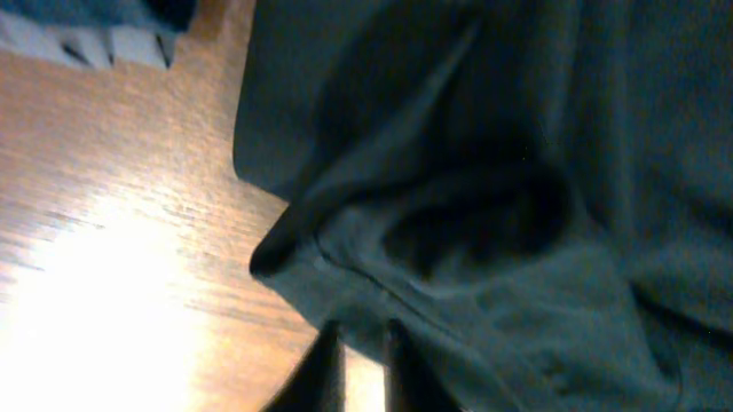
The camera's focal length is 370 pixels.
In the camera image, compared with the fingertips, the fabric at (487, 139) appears higher.
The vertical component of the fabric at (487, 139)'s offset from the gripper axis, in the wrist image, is 3 centimeters up.
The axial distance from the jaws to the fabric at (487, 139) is 6 centimeters.
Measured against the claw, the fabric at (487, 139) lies right.
